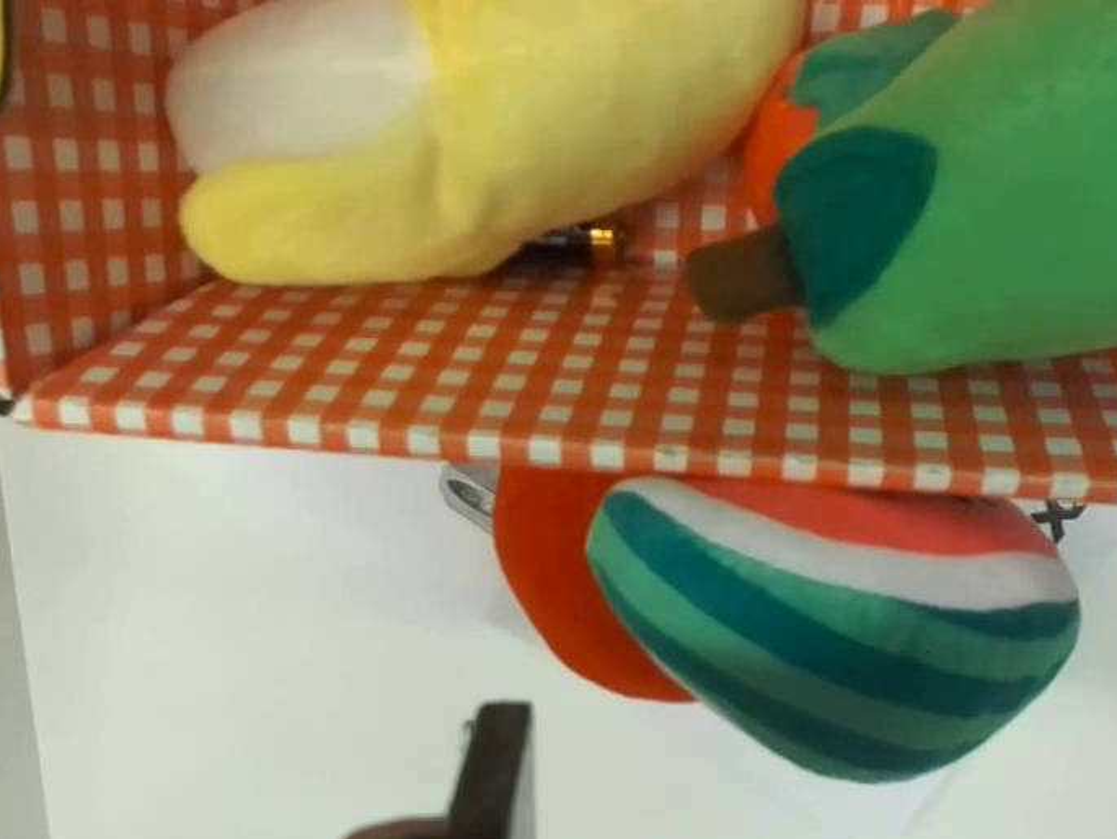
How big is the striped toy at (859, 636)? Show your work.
Actual span ≈ 7.6 cm
Opposite edges: (619, 617), (1071, 653)
Span in pixels = √((1071 − 619)² + (653 − 617)²) = 453 px
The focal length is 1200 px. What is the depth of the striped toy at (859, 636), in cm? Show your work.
Distance from the camera = focal length × actual span ÷ span in pixels = 1200 × 7.6 ÷ 453 = 20.1 cm
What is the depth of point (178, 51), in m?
0.236
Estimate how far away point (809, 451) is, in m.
0.190
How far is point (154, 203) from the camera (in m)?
0.235
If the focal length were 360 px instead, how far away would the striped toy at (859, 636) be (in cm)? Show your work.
Distance from the camera = focal length × actual span ÷ span in pixels = 360 × 7.6 ÷ 453 = 6.0 cm
